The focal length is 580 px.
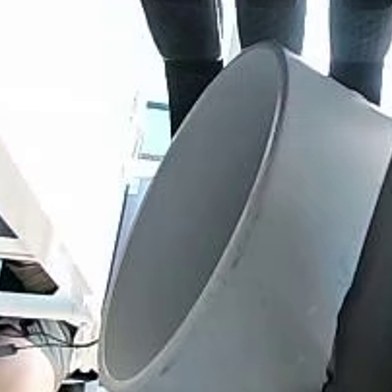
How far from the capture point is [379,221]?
0.061 m

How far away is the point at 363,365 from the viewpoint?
6.2cm

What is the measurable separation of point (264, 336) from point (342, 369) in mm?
27

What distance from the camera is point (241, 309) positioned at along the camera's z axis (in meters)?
0.092

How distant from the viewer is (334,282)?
92mm

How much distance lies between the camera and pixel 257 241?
89 mm

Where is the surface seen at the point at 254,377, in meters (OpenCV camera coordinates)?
(0.010, 0.030, 0.098)

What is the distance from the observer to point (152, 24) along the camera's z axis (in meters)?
0.137

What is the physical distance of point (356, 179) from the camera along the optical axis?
0.095m

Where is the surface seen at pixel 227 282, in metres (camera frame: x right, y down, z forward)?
(0.005, 0.013, 0.091)

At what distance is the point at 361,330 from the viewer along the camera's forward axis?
2.49 inches

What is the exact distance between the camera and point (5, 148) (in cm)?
40.1

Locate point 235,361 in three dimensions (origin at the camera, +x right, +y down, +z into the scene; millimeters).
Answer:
(7, 27, 97)
